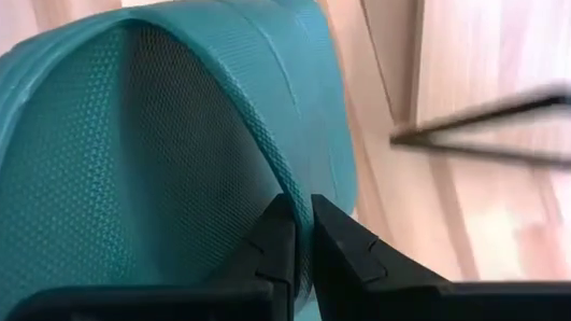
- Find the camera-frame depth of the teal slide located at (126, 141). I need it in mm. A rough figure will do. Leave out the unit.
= 104
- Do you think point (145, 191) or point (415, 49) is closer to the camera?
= point (145, 191)
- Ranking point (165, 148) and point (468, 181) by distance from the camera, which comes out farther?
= point (468, 181)
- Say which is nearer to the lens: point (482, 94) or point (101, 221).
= point (101, 221)
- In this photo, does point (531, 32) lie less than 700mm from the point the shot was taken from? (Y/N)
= Y
